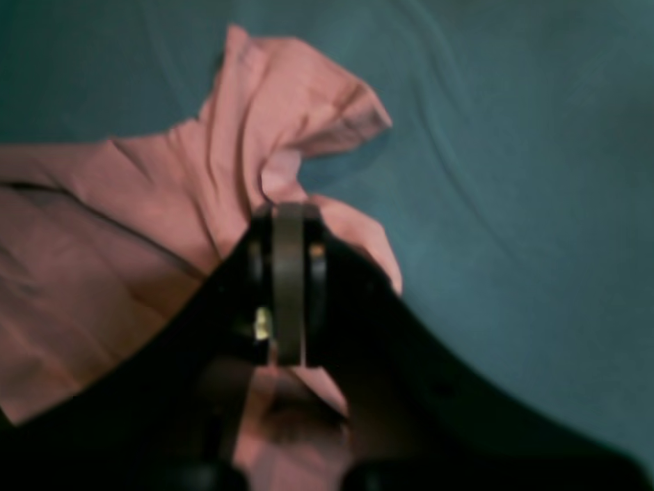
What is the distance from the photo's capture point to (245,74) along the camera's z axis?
0.23 meters

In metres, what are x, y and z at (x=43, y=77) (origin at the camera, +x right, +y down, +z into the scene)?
(-0.247, -0.146, 0.312)

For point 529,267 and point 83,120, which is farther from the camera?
point 83,120

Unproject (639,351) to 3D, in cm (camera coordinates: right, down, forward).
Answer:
(11.8, 4.0, 15.3)

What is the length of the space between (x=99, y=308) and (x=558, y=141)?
28.2cm

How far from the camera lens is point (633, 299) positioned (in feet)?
0.51

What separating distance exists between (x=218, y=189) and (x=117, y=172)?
0.290 ft

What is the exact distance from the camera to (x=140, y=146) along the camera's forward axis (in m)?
0.25

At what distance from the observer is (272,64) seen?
22.6cm

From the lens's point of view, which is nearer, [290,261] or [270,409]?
[290,261]

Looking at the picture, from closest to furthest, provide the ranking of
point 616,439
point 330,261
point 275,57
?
point 330,261, point 616,439, point 275,57

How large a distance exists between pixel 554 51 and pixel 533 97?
0.02 meters

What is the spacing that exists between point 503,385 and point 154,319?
0.650 ft

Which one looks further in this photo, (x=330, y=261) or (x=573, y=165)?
(x=573, y=165)

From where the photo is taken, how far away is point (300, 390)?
0.627 ft

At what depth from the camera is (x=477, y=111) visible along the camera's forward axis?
18.3 centimetres

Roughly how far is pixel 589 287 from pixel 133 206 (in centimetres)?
25.6

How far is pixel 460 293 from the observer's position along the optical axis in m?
0.18

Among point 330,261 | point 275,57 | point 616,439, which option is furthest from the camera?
point 275,57

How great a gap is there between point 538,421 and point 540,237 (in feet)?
0.44

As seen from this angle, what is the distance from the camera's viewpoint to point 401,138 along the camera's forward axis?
19.4 cm

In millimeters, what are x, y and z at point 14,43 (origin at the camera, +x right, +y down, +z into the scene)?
(-289, -187, 328)

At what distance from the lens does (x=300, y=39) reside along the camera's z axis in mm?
222
